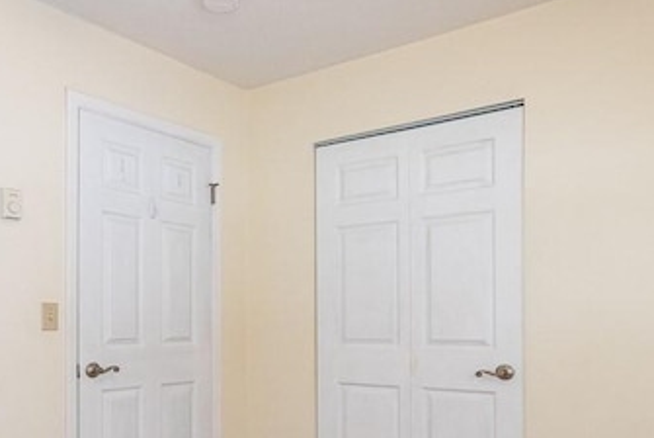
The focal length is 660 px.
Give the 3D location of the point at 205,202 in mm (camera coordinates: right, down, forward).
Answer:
(-668, -89, 3573)

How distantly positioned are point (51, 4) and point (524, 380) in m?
2.61

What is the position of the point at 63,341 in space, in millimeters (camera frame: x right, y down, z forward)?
(-1134, 521, 2668)

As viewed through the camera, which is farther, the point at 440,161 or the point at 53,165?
the point at 440,161

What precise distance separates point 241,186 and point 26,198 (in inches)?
57.3

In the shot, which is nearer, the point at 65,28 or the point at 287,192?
the point at 65,28

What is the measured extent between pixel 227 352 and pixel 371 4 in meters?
1.91

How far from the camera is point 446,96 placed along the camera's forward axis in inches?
131

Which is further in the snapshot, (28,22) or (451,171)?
(451,171)

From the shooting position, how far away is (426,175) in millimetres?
3352

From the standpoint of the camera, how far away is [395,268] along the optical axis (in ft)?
11.1

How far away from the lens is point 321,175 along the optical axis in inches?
145

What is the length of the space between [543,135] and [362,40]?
97 cm

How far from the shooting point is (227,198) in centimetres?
373

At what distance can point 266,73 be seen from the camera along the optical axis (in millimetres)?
3735

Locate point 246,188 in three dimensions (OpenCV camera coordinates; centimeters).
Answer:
(-48, -17, 389)

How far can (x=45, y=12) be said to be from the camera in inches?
110

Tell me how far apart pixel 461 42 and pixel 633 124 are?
856 mm

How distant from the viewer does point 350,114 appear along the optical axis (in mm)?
3612

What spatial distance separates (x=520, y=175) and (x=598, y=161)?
307mm

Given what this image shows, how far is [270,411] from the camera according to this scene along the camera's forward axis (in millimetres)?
3661
